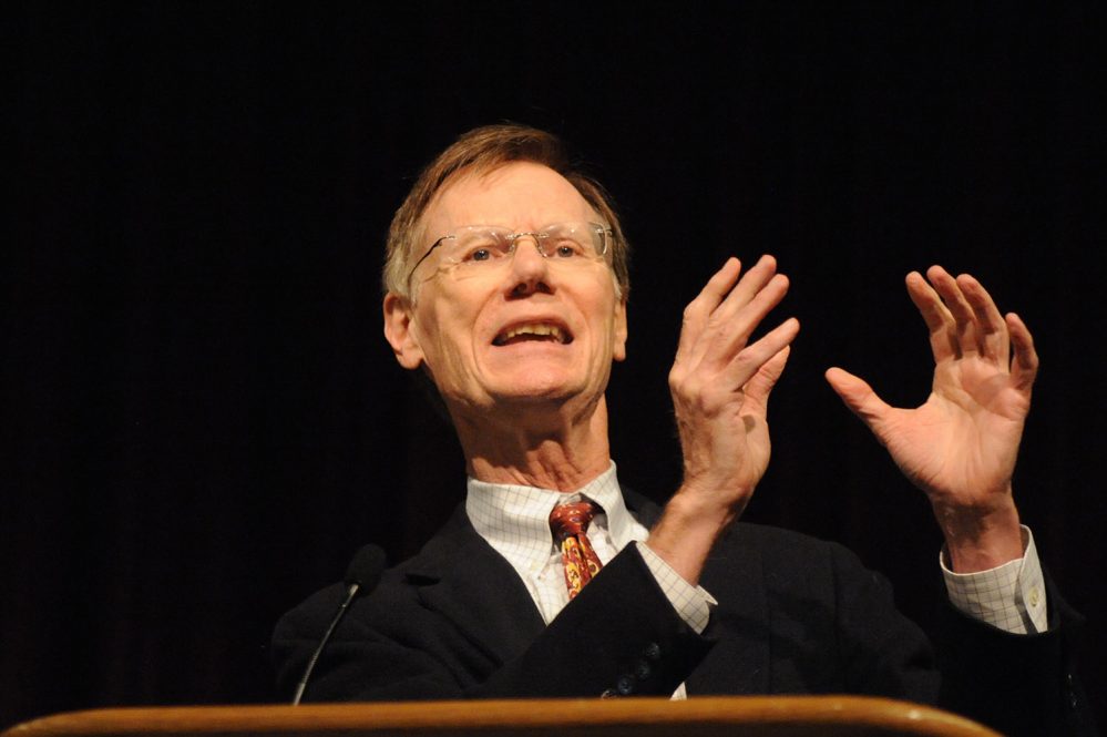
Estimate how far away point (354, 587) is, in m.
5.514
